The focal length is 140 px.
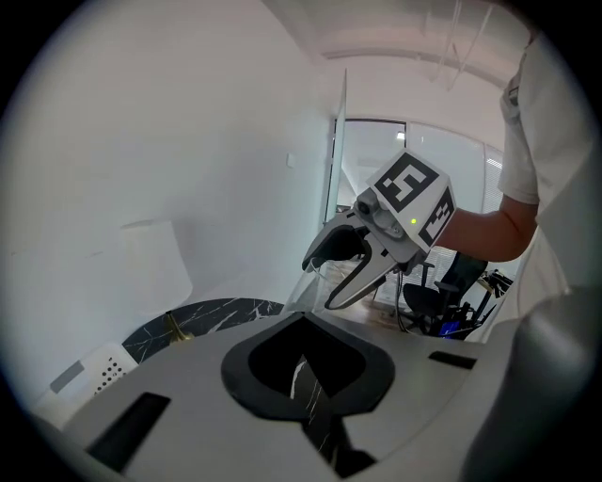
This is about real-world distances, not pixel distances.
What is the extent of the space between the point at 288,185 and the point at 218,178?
1.723ft

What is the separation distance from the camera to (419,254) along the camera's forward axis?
12.5 centimetres

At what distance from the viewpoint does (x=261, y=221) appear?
0.817m

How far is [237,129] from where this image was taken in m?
0.524

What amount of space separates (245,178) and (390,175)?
69.3 cm

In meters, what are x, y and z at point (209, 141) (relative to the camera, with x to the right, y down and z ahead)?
(-0.365, -0.393, 0.435)

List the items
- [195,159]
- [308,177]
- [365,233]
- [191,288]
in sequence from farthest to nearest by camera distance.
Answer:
[308,177], [195,159], [191,288], [365,233]

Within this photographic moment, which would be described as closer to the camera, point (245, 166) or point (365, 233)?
point (365, 233)

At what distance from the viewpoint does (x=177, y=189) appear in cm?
38.8

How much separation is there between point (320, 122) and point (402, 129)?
1.108m

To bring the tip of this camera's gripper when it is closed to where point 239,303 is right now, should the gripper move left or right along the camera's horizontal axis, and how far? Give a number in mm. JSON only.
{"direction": "left", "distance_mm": 277}

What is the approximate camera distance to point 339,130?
56.30 inches

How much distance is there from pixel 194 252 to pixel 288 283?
89.1 cm

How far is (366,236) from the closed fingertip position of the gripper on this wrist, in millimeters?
104

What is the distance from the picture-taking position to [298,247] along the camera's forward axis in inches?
50.71

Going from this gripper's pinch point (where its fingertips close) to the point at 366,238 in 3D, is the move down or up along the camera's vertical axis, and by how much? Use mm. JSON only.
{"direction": "up", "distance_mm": 56}

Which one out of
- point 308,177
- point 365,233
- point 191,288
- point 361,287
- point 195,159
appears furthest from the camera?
point 308,177

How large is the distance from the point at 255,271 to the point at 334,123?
188.9 cm

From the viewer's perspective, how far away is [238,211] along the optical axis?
0.664 m

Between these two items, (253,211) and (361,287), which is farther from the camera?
(253,211)

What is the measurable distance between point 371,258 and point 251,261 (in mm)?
773

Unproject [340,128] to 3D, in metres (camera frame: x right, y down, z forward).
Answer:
(0.473, -1.358, 1.415)

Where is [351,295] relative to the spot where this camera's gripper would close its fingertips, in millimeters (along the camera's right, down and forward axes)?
(45, 4, 32)

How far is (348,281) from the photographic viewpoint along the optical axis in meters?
0.150

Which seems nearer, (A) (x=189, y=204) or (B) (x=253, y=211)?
(A) (x=189, y=204)

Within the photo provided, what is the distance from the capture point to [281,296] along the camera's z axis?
1199 millimetres

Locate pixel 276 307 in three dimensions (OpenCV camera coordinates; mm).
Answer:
(-109, 285, 570)
